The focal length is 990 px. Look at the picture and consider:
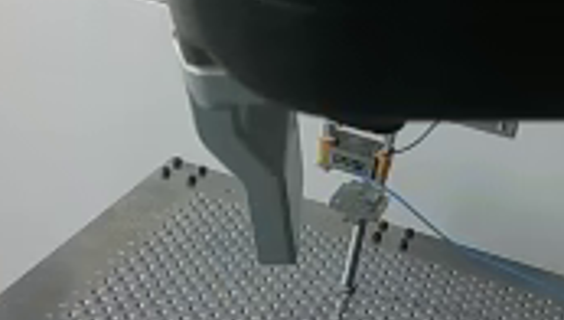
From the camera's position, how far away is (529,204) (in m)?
1.501

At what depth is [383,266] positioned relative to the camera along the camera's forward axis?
100.1 centimetres

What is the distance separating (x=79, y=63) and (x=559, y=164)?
79.9 cm

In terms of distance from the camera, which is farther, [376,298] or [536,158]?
[536,158]

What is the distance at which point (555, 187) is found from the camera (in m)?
1.476

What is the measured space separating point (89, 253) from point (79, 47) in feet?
2.656

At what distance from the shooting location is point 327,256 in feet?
3.283

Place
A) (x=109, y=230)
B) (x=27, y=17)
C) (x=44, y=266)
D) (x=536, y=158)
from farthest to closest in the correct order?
1. (x=27, y=17)
2. (x=536, y=158)
3. (x=109, y=230)
4. (x=44, y=266)

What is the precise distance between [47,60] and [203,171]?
0.677 m

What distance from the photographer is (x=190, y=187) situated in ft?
3.571

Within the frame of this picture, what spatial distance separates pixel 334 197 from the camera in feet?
2.858

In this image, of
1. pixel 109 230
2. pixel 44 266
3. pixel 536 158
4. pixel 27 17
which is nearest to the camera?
pixel 44 266

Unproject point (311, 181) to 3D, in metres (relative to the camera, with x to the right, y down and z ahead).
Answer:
(0.047, 0.034, 1.610)

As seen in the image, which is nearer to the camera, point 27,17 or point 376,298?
point 376,298

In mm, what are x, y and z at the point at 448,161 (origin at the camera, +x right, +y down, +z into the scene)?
(258, 2, 1523)

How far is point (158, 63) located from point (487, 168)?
0.557 meters

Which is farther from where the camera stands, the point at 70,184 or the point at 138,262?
the point at 70,184

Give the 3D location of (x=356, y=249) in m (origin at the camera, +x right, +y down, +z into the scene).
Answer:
(0.070, 0.085, 0.930)

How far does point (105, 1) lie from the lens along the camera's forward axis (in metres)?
1.637

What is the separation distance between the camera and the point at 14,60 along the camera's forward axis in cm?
173.5

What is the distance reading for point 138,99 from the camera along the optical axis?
5.515ft

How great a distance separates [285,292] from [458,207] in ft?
2.238

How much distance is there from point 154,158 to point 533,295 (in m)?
0.872
